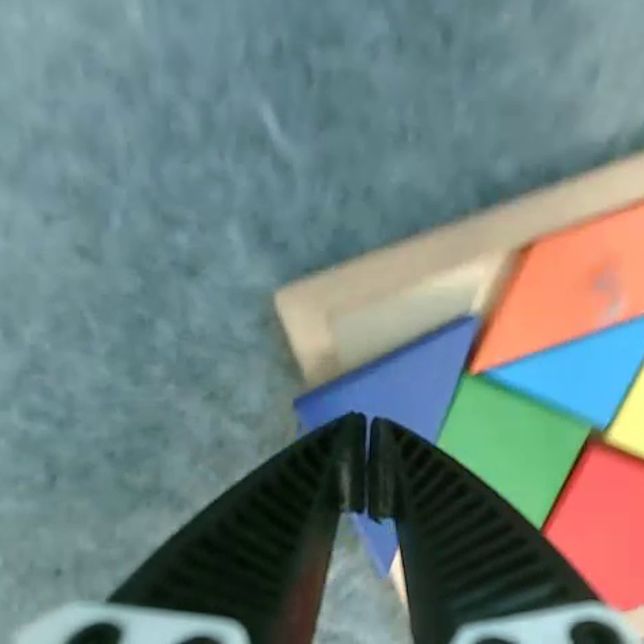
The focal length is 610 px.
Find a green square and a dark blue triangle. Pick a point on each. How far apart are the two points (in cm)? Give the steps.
Green square: pixel (510, 446), depth ≈ 15.0 cm
Dark blue triangle: pixel (408, 385), depth ≈ 14.6 cm
Gap across the image ≈ 2.9 cm
Depth gap = 15.0 − 14.6 = 0.4 cm
Straight-line distance = √(gap across the image² + depth gap²) = √(2.9² + 0.4²) = 2.9 cm
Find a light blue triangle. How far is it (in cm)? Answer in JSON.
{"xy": [581, 370], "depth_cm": 14.8}
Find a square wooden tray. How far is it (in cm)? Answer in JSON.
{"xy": [403, 268], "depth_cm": 14.3}
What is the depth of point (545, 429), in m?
0.150
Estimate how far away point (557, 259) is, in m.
0.143
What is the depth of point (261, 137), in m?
0.143
